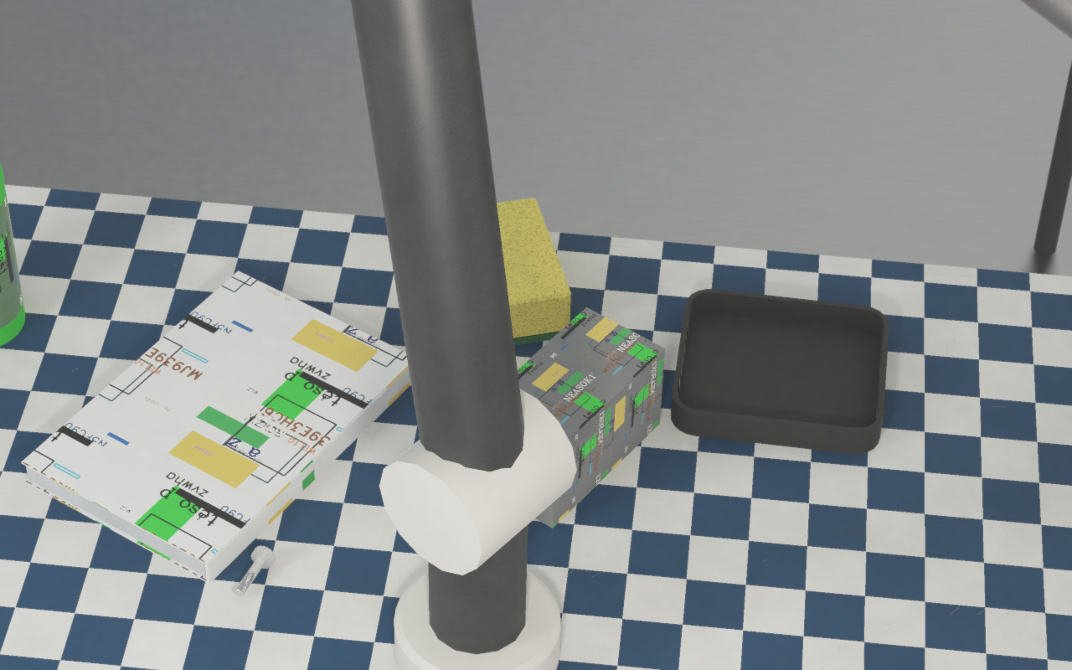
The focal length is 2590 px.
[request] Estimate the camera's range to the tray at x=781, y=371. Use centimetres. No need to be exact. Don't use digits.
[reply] One hundred seventy-one centimetres
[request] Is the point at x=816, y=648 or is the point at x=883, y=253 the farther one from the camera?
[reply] The point at x=883, y=253
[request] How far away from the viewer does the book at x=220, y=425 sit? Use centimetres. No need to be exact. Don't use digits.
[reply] One hundred sixty-five centimetres
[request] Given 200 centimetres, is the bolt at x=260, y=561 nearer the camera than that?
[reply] Yes
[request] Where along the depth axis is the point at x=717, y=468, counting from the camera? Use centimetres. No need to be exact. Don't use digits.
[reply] One hundred sixty-five centimetres
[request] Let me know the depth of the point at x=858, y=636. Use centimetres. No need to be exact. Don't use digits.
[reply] One hundred fifty-five centimetres
